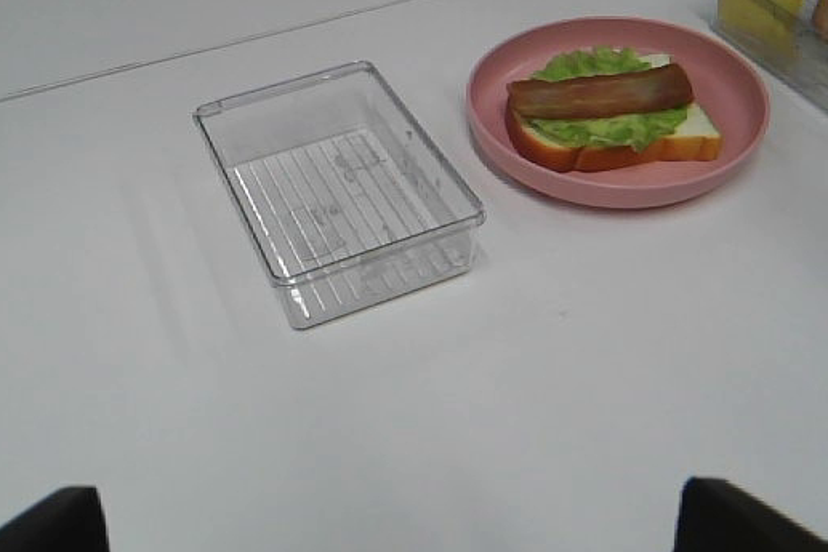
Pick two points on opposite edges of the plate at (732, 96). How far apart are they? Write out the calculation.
True size ≈ 20.4 cm
Opposite edges: (468, 112), (767, 112)
Apparent size = 767 − 468 = 299 px
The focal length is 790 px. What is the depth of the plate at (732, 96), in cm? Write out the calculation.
Depth = focal length × true size ÷ apparent size = 790 × 20.4 ÷ 299 = 53.9 cm
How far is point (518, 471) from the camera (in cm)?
40.5
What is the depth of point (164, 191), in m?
0.566
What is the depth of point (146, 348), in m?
0.470
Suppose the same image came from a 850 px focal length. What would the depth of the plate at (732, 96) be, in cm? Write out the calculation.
Depth = focal length × true size ÷ apparent size = 850 × 20.4 ÷ 299 = 58.0 cm
